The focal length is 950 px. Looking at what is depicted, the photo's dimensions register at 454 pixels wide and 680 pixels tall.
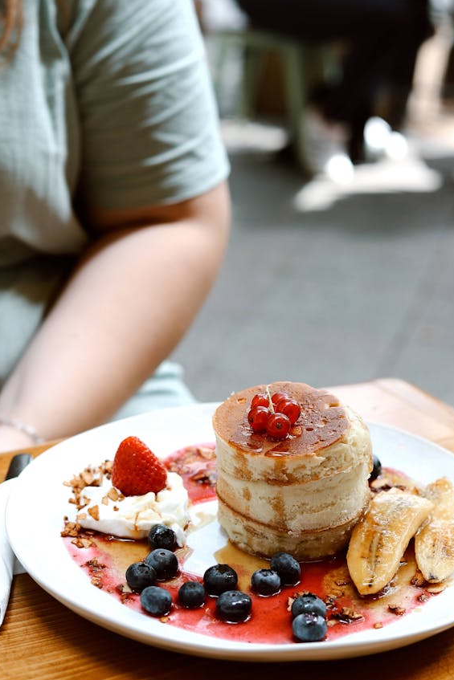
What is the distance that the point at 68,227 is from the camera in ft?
3.72

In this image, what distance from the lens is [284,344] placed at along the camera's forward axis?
294 cm

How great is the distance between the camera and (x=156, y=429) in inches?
35.4

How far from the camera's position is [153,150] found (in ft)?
3.64

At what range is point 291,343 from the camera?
2.95 meters

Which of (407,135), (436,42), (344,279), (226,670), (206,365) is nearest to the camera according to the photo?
(226,670)

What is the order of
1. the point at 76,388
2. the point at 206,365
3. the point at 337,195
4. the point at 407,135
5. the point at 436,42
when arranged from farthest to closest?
the point at 436,42, the point at 407,135, the point at 337,195, the point at 206,365, the point at 76,388

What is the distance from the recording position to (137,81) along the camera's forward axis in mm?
1088

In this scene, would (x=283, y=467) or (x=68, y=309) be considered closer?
(x=283, y=467)

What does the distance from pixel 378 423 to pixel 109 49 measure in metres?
0.53

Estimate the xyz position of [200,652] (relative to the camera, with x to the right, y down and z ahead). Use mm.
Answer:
(-17, 195, 603)

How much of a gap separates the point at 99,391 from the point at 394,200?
3472 millimetres

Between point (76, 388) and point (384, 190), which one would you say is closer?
point (76, 388)

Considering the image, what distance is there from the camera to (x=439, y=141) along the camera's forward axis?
532 centimetres

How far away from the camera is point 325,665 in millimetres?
629

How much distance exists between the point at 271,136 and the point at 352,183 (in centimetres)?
97

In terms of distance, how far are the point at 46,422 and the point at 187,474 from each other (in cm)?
22

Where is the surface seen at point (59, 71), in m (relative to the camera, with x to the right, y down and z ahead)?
(-0.19, -0.31, 1.09)

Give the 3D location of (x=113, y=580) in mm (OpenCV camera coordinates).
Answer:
(-81, 173, 691)

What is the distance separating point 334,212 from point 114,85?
3.12m

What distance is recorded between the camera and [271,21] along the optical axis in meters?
4.49

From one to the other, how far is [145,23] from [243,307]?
2162 mm

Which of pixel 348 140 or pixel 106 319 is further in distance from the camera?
pixel 348 140
